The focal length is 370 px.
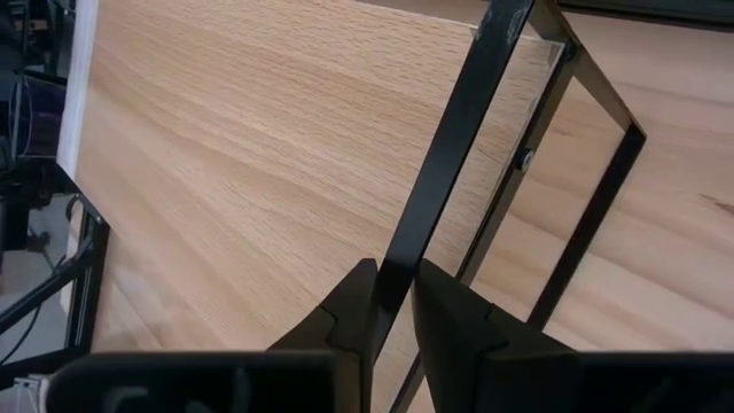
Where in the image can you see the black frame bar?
[408, 234]

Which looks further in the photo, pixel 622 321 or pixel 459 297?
pixel 622 321

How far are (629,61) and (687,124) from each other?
2.00 inches

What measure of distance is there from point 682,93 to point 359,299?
247 millimetres

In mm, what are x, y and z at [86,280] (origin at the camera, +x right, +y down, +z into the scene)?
(-516, 133, 688)

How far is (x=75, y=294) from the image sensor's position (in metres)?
0.702

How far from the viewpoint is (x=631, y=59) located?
8.98 inches

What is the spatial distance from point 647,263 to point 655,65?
119 mm

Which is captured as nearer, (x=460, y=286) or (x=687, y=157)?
(x=460, y=286)

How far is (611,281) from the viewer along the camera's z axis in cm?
23.2

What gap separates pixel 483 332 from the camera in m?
0.065

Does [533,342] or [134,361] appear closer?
[134,361]

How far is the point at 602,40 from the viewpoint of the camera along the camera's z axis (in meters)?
0.237

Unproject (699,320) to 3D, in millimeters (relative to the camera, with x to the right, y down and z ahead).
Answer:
(190, 63, 208)

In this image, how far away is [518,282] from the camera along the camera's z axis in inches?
10.39

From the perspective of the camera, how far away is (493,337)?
6.3 centimetres

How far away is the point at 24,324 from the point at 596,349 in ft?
2.972

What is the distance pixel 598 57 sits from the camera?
0.238 metres

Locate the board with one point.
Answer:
[254, 149]
